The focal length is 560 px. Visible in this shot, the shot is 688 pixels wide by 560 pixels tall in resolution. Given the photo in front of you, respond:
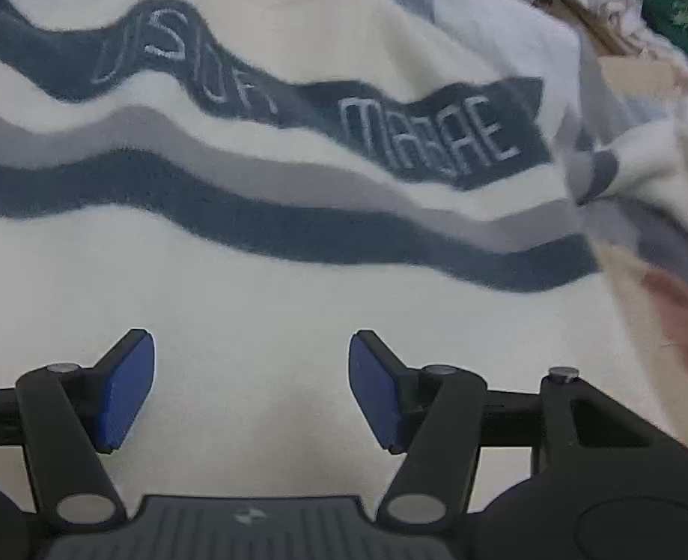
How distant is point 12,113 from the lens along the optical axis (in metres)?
0.232

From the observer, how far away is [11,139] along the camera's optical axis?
0.225m

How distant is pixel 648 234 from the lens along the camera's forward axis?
568 millimetres

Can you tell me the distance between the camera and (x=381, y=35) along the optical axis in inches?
19.37

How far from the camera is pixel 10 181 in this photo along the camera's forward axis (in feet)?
0.706

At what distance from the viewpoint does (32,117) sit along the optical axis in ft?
0.781

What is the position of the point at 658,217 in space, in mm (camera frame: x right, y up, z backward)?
(374, 62, -590)

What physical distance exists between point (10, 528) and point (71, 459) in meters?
0.018

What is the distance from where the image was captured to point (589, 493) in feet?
0.216

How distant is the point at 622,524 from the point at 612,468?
0.040ft

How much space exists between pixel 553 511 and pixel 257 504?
0.037 meters

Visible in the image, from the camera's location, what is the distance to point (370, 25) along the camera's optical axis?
49.6 cm

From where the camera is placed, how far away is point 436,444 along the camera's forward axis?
0.270ft

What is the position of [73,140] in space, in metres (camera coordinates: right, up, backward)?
(-0.129, 0.066, -0.243)

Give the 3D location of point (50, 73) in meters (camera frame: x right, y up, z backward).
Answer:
(-0.155, 0.109, -0.258)

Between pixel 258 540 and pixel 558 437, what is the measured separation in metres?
0.049

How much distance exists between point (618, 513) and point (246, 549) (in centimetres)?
4.5

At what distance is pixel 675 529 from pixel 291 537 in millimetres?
48
